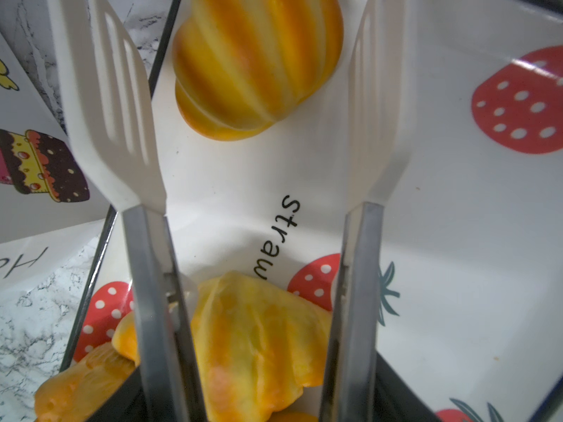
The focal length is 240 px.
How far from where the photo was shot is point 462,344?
0.14m

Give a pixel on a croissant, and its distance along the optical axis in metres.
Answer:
(252, 347), 0.114 metres

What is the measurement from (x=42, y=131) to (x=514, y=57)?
0.898 ft

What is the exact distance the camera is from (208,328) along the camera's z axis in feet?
0.38

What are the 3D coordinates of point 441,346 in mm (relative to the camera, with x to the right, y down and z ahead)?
(93, 74, 146)

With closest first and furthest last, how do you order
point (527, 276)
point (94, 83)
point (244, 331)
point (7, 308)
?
1. point (94, 83)
2. point (244, 331)
3. point (527, 276)
4. point (7, 308)

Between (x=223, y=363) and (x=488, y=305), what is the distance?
0.479ft

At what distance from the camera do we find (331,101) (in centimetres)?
13.4

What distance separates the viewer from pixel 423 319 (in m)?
0.14

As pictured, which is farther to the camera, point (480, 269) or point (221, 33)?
point (480, 269)

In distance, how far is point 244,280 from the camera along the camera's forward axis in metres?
0.13

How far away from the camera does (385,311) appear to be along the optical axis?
147 mm

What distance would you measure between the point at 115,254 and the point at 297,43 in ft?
0.53

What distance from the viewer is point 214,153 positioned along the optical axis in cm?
14.5

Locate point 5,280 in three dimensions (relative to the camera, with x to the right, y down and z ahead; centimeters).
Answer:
(-15.4, 3.6, 12.3)

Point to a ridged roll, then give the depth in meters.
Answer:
(256, 66), 0.096 meters

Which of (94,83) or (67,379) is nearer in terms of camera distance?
(94,83)

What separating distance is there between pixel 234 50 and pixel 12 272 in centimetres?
16.2

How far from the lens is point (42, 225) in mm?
118
